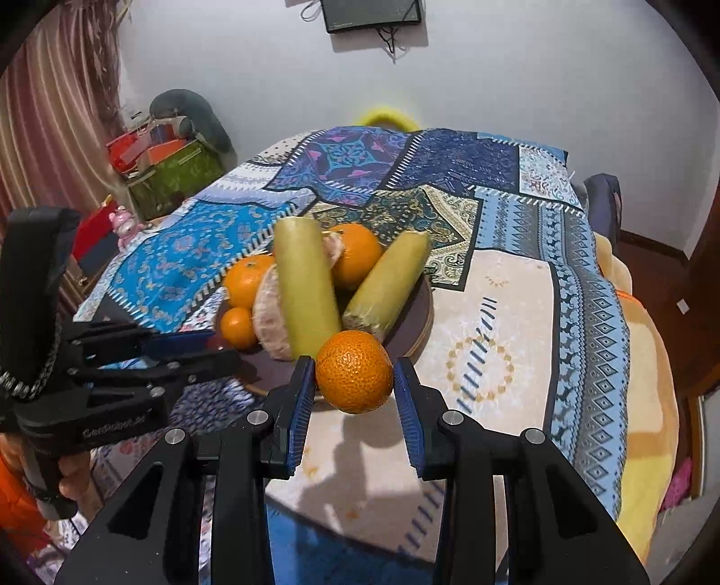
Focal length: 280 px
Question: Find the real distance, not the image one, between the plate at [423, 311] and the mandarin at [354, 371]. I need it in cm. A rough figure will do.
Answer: 12

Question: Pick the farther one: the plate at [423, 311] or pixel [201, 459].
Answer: plate at [423, 311]

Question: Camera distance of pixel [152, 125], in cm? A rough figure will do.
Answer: 107

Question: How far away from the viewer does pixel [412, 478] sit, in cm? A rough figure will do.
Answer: 14

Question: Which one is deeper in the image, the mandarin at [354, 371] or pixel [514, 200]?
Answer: pixel [514, 200]

